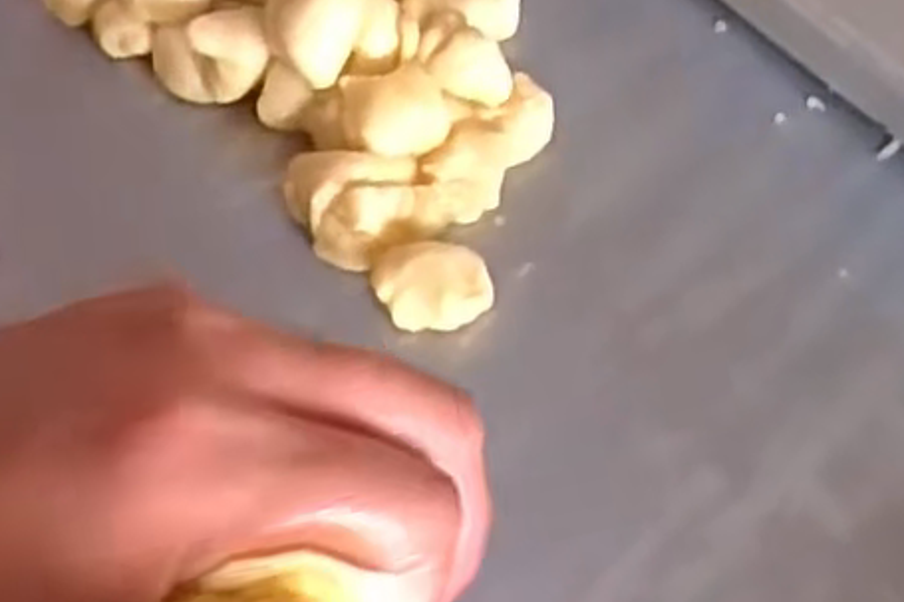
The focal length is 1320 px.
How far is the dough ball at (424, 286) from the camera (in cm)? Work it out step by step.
Edge pixels: (370, 286), (493, 286)
True span: about 2.9 cm
Span in the image = 493 - 370 = 123 px
Depth = focal length * true span / span in the image = 1320 * 2.9 / 123 = 31.1 cm
